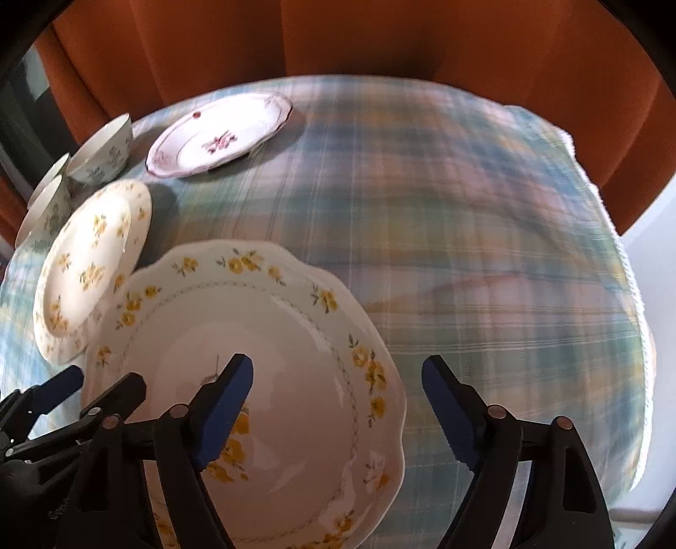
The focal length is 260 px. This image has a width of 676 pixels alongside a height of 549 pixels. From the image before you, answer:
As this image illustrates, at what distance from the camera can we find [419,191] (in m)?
0.21

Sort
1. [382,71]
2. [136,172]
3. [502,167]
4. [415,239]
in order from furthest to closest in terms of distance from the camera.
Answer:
[382,71] > [136,172] > [502,167] > [415,239]

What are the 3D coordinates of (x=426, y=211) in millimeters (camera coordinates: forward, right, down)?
(195, 73, -63)

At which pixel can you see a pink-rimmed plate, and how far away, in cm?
(220, 135), 25.2 cm

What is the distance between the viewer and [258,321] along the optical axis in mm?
152

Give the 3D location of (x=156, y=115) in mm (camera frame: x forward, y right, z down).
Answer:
(315, -333, -325)

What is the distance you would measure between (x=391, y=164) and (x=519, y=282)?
0.15 metres

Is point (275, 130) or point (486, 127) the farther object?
point (486, 127)

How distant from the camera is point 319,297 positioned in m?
0.14

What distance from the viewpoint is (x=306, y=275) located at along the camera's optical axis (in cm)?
14.0

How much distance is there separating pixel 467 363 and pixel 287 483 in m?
0.13

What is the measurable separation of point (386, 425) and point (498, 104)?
0.49 meters

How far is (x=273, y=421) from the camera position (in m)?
0.13

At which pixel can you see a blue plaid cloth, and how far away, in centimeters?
[464,236], 18.3 centimeters

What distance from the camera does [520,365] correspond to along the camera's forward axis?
0.14 m

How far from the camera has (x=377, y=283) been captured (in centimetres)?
17.2

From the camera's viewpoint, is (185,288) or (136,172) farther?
(136,172)

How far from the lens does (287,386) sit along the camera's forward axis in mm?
139

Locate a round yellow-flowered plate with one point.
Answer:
(88, 270)

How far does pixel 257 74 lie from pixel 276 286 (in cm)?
40.1
